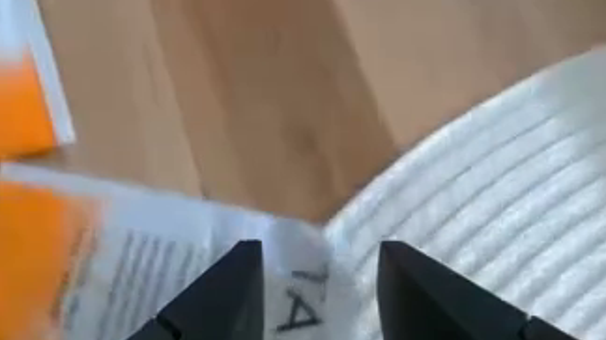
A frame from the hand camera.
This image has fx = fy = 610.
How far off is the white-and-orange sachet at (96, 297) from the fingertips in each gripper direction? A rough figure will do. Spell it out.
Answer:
Two inches to the left, zero inches down, zero inches forward.
